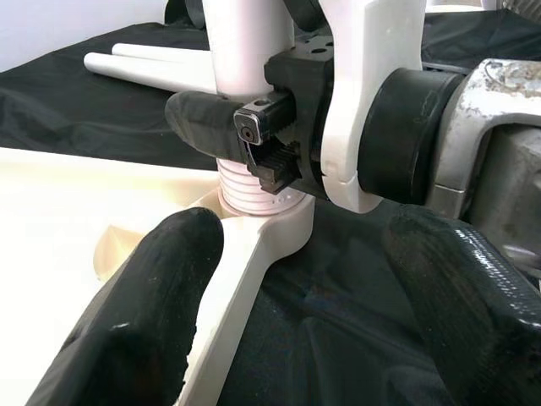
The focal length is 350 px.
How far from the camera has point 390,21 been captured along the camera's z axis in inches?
4.00

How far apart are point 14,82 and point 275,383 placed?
1.770 feet

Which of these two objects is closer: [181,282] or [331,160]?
[181,282]

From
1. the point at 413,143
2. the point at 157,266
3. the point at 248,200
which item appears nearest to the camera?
the point at 157,266

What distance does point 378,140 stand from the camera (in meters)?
0.105

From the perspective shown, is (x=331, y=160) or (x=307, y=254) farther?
(x=307, y=254)

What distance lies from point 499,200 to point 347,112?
4.9cm

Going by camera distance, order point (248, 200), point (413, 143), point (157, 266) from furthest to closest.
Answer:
1. point (248, 200)
2. point (413, 143)
3. point (157, 266)

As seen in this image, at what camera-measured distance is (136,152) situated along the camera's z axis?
330mm

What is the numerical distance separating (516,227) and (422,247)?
0.034 m

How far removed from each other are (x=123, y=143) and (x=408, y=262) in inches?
12.89

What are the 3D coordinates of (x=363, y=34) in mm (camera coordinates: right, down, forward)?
(25, -47, 95)

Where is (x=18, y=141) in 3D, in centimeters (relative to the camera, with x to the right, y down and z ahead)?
(-27.7, -6.8, 37.4)

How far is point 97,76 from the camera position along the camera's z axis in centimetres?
50.2

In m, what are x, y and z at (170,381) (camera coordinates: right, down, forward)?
(-0.019, 0.034, 0.065)

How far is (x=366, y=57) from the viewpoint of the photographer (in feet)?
0.325

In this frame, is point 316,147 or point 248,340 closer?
point 316,147

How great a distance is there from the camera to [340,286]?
0.215 m

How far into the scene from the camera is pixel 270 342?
0.192 metres

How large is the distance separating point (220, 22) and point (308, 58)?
0.050 meters

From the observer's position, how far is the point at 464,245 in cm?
6.9

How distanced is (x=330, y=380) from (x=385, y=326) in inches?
1.73

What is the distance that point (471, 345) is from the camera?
0.210 ft
